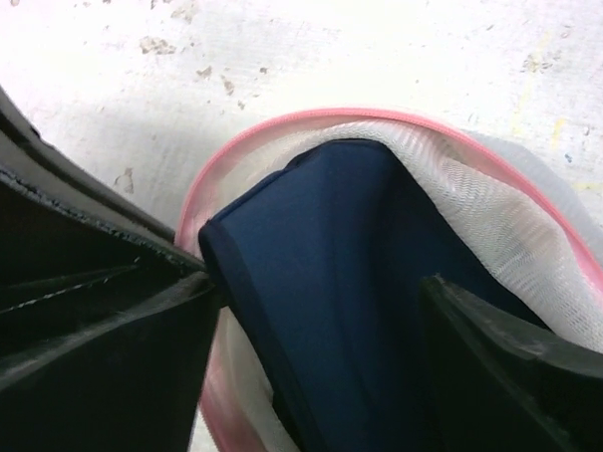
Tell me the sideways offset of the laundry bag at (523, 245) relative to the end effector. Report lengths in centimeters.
6.4 right
